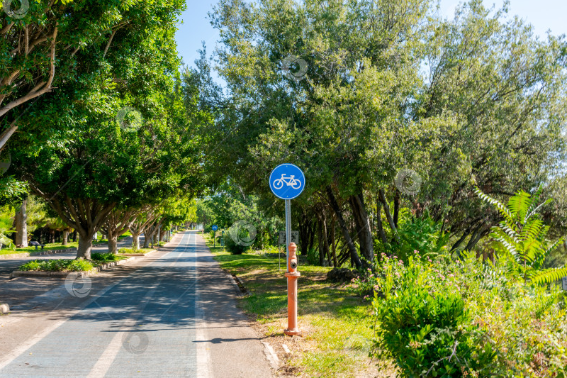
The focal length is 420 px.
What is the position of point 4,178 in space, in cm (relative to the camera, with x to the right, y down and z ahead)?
(-625, -24, 947)

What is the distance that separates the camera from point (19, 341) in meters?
7.00

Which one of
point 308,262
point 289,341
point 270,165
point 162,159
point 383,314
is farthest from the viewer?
point 308,262

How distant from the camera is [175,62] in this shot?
14.8 m

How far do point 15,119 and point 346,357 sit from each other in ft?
28.8

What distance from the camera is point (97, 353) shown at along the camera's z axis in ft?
20.9

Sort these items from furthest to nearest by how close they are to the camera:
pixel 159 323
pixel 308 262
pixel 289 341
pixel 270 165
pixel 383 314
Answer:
1. pixel 308 262
2. pixel 270 165
3. pixel 159 323
4. pixel 289 341
5. pixel 383 314

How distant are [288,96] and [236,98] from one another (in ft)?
6.34

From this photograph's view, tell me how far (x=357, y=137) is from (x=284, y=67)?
4.77m

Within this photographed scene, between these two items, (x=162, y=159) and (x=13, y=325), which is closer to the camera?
(x=13, y=325)

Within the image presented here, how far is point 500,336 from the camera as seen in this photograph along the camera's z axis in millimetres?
3501

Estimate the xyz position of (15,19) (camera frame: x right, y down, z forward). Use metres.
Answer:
(-4.98, -3.14, 7.83)

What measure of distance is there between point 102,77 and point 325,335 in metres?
8.14

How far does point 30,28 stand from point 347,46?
341 inches

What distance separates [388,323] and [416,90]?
1020cm

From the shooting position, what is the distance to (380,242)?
15.1 metres

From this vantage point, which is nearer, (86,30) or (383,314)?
(383,314)

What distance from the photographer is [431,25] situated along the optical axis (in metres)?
13.9

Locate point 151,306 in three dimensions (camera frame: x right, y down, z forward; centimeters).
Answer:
(-333, 296, 1062)

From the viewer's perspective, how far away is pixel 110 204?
827 inches

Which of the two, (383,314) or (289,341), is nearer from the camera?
(383,314)

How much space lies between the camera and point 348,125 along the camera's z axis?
37.1 ft

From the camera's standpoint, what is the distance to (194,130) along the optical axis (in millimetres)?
18533
